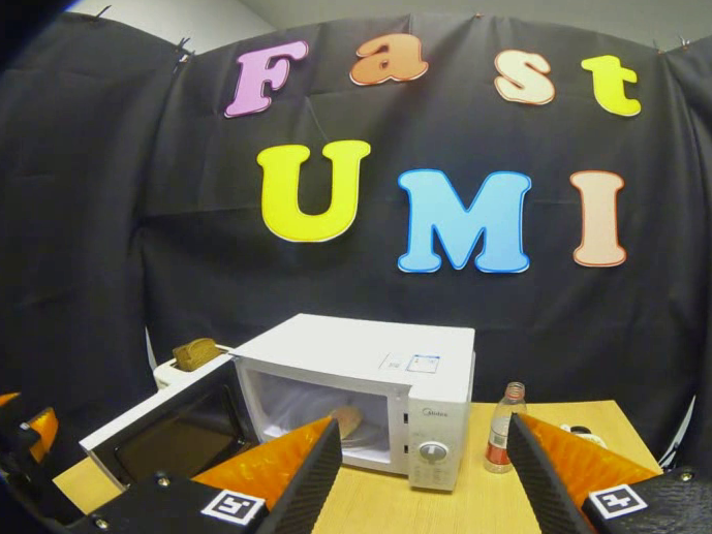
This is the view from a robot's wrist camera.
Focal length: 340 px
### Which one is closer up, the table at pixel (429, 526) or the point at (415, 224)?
the table at pixel (429, 526)

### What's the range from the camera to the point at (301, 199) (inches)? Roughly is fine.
35 in

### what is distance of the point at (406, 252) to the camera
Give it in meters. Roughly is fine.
0.85 m

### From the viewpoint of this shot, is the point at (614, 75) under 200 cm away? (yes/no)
yes

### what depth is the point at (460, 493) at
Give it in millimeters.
419 mm

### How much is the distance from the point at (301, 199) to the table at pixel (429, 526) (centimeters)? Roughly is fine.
89 cm

